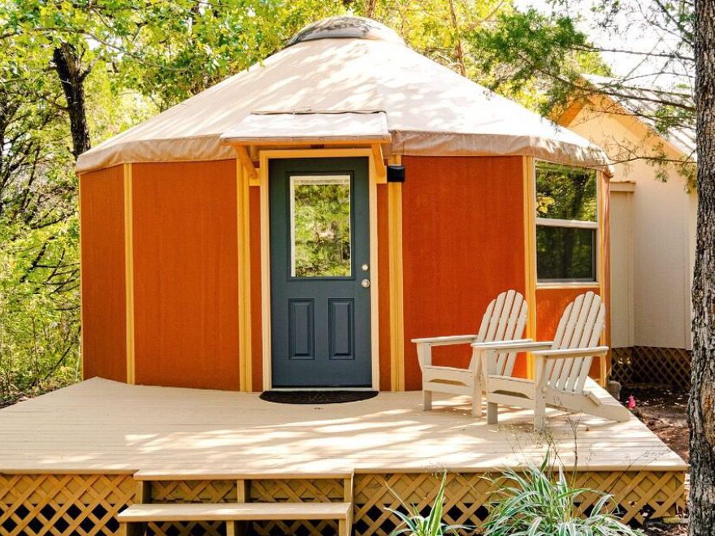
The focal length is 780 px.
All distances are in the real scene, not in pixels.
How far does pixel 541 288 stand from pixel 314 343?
192 centimetres

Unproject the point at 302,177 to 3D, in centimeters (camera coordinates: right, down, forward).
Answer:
(-43, -72, 621)

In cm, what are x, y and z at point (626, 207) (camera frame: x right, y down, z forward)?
(323, -73, 927)

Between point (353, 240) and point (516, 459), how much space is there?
8.81 ft

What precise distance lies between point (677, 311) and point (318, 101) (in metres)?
4.96

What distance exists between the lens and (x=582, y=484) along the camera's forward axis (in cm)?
378

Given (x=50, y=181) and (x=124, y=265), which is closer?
(x=124, y=265)

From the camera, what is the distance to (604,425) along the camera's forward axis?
473cm

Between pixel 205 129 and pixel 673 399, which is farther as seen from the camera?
pixel 673 399

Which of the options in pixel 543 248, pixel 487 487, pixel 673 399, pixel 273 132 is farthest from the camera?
pixel 673 399

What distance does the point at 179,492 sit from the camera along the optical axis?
379 centimetres

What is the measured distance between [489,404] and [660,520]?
123 cm

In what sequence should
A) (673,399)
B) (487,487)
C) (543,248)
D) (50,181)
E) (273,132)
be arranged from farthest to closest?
(50,181) → (673,399) → (543,248) → (273,132) → (487,487)

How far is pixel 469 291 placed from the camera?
6.15 metres

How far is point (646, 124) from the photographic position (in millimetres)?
8625

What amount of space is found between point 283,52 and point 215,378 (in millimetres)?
3516

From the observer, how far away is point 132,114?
1671 centimetres

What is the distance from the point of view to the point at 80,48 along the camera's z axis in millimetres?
7369

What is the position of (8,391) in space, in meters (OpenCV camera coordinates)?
(-4.32, 1.54, 9.86)

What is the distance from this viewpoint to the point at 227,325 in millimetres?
6250

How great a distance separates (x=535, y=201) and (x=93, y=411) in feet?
12.1

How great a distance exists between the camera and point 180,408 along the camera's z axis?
556 centimetres
